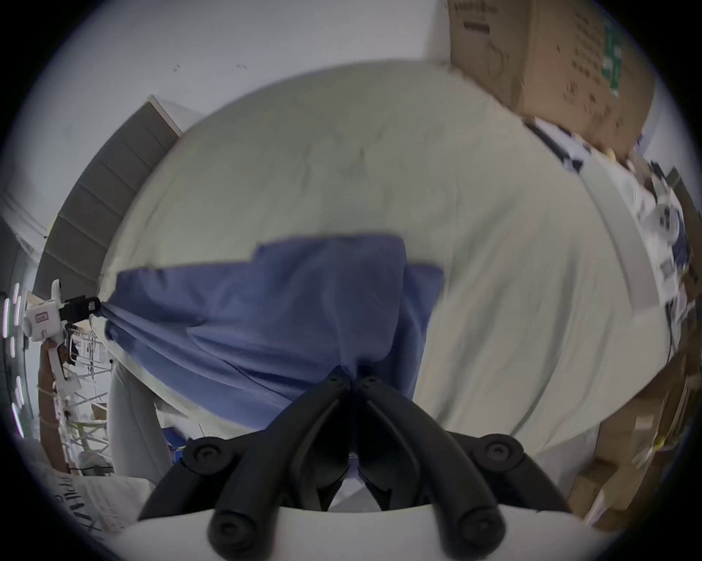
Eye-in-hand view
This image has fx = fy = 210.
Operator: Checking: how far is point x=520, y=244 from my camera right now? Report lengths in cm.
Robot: 17.6 centimeters
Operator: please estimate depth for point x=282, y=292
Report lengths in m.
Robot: 0.198 meters
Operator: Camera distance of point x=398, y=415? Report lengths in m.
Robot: 0.063 meters
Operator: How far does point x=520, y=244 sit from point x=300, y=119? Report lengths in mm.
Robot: 455 millimeters
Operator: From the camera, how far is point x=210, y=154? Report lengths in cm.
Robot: 39.7 centimeters
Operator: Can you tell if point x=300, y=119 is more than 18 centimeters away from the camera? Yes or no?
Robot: yes
